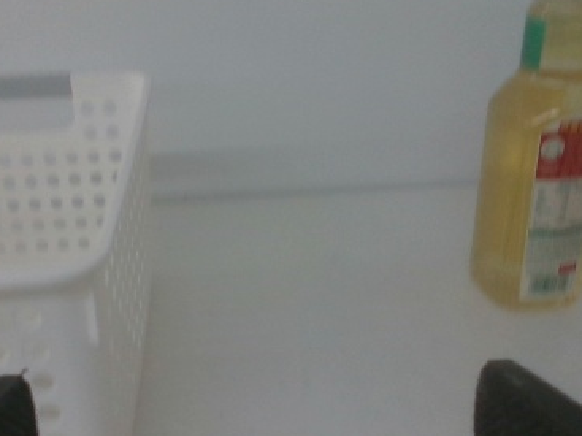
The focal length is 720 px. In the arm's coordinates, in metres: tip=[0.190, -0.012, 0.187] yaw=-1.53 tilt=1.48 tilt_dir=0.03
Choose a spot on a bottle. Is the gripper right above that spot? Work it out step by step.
Bottle: pixel (552, 107)
Where the gripper would land: below the image
Gap right in the image ≈ 0.175 m
Gap up in the image ≈ 0.292 m
Image right, in the arm's axes = (cos(yaw), sin(yaw)) = (cos(-1.53), sin(-1.53)) = (0.041, -0.999)
Image up, in the arm's axes = (-sin(yaw), cos(yaw)) = (0.999, 0.041)
Move = gap right × image right + gap up × image up = 0.175 × (0.041, -0.999) + 0.292 × (0.999, 0.041) = (0.299, -0.163) m
Target = tip + move = (0.190, -0.012) + (0.299, -0.163) = (0.489, -0.175) m
Distance to move = √(0.299² + (-0.163)²) = 0.341 m
Lined up (within 0.02 m)? 0.341 ≥ 0.02, so no
